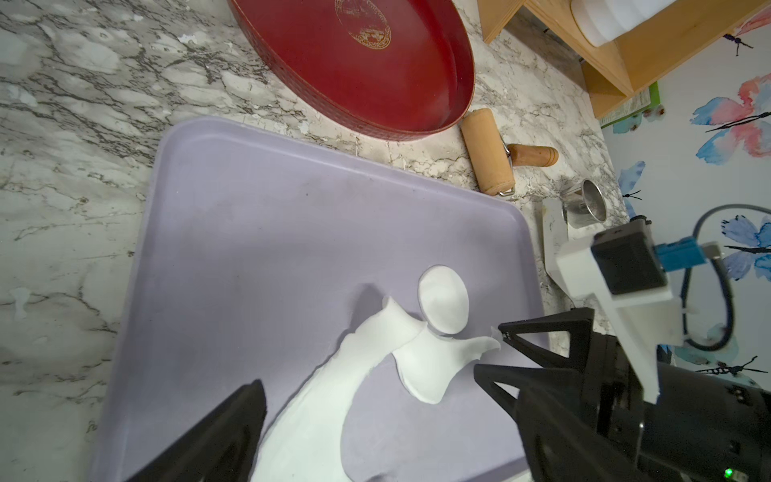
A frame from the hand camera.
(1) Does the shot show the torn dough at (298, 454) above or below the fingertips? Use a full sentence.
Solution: The torn dough at (298, 454) appears below the fingertips in the shot.
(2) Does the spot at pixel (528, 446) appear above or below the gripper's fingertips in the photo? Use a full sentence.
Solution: In the photo, the spot at pixel (528, 446) is below the gripper's fingertips.
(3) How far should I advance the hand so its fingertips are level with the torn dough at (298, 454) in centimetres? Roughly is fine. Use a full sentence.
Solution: The along-axis distance from the fingertips to the torn dough at (298, 454) works out to 4 centimetres.
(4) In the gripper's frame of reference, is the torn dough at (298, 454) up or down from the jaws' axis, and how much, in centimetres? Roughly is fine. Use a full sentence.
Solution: The up/down offset of the torn dough at (298, 454) from the tool axis, in gripper coordinates, is 11 centimetres down.
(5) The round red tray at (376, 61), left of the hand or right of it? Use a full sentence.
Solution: The lateral correction needed for the round red tray at (376, 61) is to the left.
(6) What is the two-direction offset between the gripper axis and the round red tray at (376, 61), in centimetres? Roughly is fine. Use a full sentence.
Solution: Aligning the claw with the round red tray at (376, 61) in the end effector's frame takes 1 centimetre to the left and 12 centimetres up.
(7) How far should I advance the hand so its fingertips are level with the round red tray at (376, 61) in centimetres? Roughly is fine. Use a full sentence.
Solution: In the pointing direction, the distance still to close between the jaws and the round red tray at (376, 61) is 30 centimetres.
